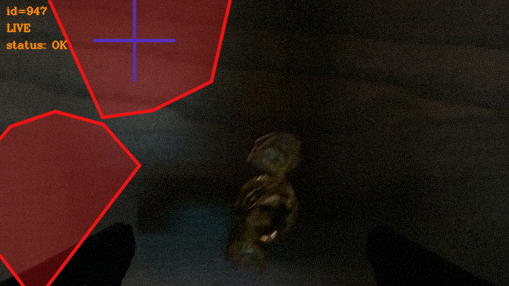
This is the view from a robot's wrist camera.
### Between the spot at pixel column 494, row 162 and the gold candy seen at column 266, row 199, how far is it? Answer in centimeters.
9.7 cm

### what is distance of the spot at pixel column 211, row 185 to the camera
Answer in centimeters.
10.6 cm

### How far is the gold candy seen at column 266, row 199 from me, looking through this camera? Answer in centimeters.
9.8 cm

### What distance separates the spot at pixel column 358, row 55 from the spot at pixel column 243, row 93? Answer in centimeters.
4.5 cm

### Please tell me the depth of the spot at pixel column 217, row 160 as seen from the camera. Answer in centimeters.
10.4 cm

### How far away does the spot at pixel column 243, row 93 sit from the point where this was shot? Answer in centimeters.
9.9 cm

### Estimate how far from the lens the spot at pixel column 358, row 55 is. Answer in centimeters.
9.7 cm

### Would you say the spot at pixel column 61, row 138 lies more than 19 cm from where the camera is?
no

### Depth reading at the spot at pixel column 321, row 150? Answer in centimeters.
10.4 cm

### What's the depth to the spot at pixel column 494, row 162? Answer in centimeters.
10.8 cm

